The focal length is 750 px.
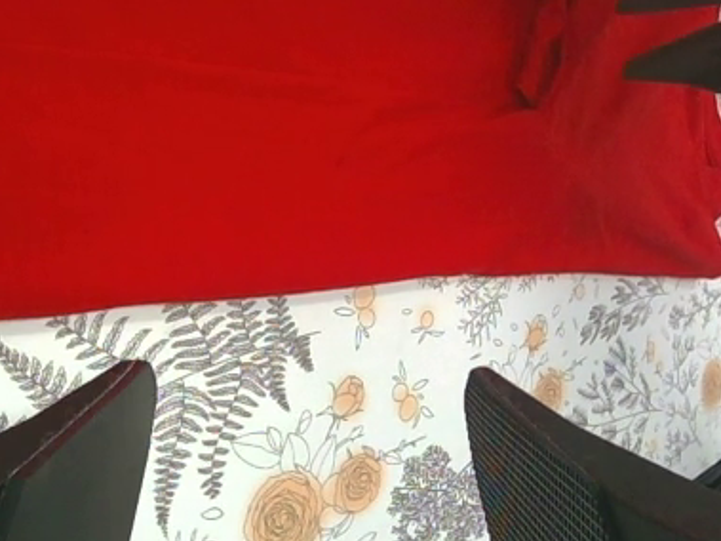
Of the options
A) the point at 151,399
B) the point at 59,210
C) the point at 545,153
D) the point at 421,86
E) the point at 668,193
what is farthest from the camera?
the point at 668,193

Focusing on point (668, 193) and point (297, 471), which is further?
point (668, 193)

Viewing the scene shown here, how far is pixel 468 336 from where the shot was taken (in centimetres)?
37.5

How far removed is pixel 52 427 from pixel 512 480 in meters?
0.07

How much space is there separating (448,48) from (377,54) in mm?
46

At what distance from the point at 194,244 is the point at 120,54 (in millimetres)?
67

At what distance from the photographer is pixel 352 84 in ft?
1.01

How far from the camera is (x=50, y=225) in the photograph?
223 mm

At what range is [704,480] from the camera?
1.894ft

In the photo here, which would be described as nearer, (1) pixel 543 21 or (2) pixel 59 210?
(2) pixel 59 210

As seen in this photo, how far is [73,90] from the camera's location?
229 millimetres

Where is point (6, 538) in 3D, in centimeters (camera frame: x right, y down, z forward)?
(-3.8, 2.9, 7.7)

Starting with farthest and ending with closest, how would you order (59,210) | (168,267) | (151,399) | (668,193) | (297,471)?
(668,193), (297,471), (168,267), (59,210), (151,399)

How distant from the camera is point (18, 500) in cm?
8.0

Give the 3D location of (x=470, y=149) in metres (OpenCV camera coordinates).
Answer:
(0.052, -0.057, 0.357)

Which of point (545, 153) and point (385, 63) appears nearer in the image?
point (385, 63)

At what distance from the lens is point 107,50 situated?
23.6 centimetres

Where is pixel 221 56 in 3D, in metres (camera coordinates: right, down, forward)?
(-0.050, -0.076, 0.265)

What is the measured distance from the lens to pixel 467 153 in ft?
1.17

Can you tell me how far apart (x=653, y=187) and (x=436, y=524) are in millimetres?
251

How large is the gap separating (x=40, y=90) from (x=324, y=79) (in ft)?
0.37

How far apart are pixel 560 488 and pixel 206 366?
19.6 centimetres

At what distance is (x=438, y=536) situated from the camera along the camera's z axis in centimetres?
36.7
